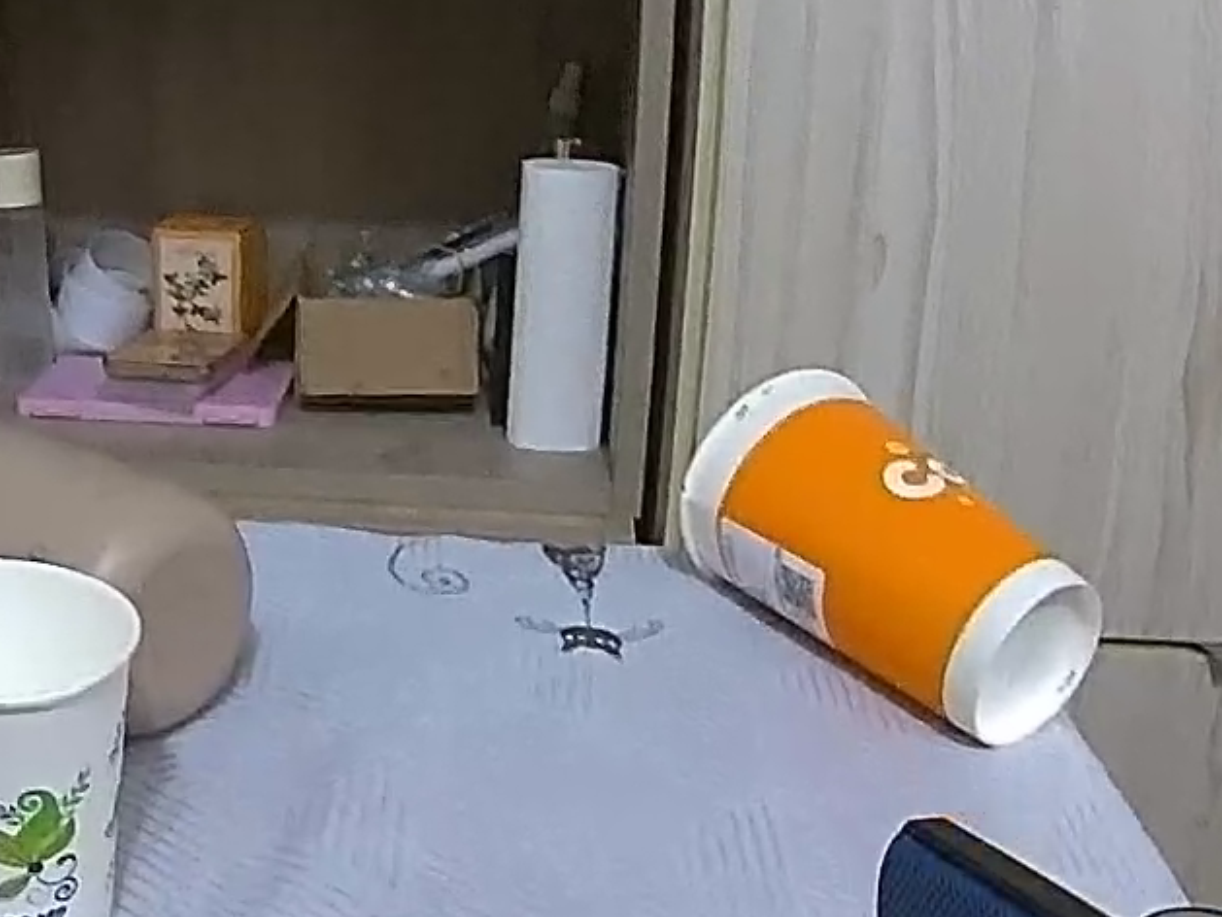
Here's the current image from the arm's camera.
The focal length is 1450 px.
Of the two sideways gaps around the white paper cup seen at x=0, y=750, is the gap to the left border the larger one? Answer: no
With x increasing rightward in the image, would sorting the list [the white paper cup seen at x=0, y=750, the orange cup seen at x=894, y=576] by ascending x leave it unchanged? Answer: yes
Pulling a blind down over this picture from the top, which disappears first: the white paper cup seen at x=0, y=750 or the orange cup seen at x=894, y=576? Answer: the orange cup
